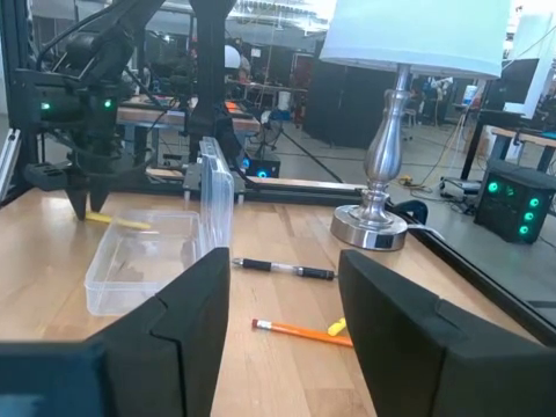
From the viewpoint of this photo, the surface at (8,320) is 14 inches away.
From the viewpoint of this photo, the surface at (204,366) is 3 inches away.
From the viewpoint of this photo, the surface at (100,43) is 19 inches away.
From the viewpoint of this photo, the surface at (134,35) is 20 inches away.
